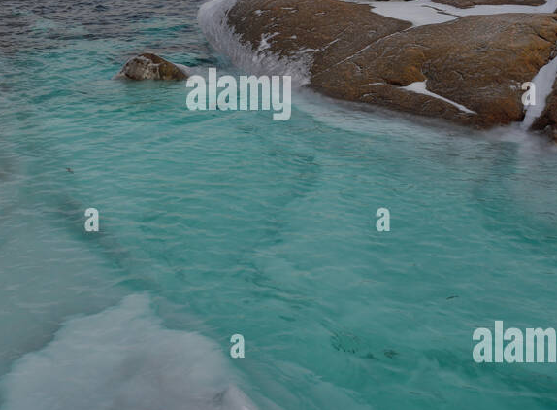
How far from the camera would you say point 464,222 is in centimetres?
1003

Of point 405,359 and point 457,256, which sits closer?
point 405,359

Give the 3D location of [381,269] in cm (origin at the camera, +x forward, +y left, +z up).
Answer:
(906, -143, -87)

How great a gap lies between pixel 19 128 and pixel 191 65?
236 inches

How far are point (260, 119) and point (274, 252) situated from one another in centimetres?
563

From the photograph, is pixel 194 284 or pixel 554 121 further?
pixel 554 121

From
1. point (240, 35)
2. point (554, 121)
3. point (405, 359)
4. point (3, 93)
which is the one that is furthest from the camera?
point (240, 35)

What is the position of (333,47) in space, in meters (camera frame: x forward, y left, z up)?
(16.17, -1.41, 4.12)

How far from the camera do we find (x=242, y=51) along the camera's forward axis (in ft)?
59.8

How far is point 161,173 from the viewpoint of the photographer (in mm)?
11804

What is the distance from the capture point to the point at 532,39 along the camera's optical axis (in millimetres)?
14151

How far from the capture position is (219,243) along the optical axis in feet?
31.7

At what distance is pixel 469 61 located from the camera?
14120 mm

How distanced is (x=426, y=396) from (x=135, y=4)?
79.5 feet

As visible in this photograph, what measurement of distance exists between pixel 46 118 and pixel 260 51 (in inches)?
247

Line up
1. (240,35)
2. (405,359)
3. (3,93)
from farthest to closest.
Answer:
(240,35) → (3,93) → (405,359)

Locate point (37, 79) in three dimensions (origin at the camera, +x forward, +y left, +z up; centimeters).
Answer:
(1718, 684, 356)

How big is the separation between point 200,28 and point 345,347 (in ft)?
56.6

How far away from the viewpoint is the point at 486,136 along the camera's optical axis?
12779 mm

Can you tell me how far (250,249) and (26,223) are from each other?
364cm

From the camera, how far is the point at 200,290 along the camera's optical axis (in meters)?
8.62

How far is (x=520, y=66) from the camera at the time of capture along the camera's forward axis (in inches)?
539

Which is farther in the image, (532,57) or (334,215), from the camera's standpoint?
(532,57)
